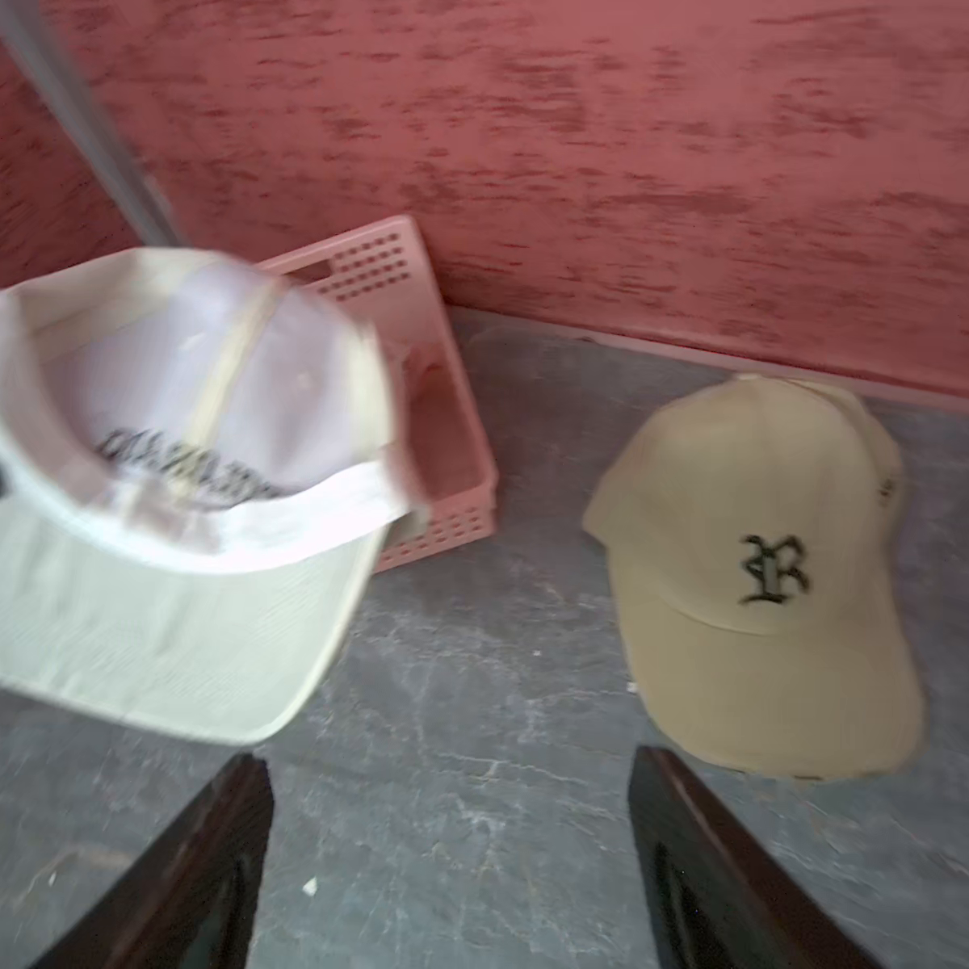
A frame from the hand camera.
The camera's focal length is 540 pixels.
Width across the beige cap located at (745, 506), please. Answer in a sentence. The beige cap located at (745, 506) is approximately 18.2 cm in width.
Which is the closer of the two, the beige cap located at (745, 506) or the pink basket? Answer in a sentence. From the camera's viewpoint, the closer of the beige cap located at (745, 506) and the pink basket is the beige cap.
